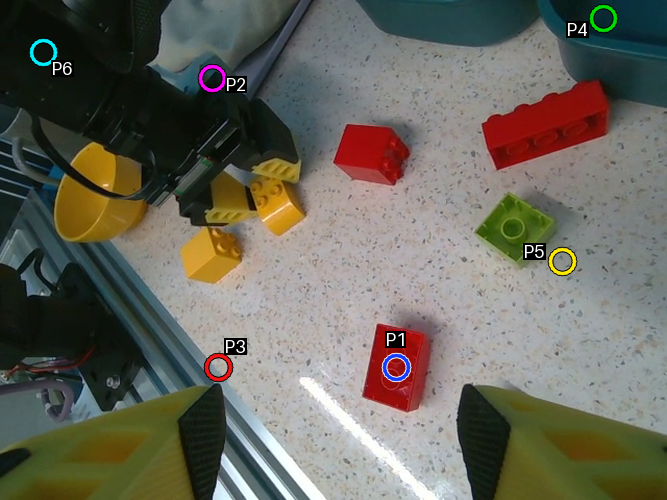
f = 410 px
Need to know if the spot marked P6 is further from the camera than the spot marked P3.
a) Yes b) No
b
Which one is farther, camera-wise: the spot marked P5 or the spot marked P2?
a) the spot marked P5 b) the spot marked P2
b
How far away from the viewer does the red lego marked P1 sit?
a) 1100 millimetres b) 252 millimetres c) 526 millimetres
b
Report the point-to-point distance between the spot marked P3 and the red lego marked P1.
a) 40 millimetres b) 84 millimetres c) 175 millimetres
c
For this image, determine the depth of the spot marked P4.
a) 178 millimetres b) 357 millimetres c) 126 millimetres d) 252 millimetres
d
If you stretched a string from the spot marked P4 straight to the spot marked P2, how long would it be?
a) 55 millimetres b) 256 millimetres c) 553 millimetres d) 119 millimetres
b
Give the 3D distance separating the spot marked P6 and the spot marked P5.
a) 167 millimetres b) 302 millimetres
b
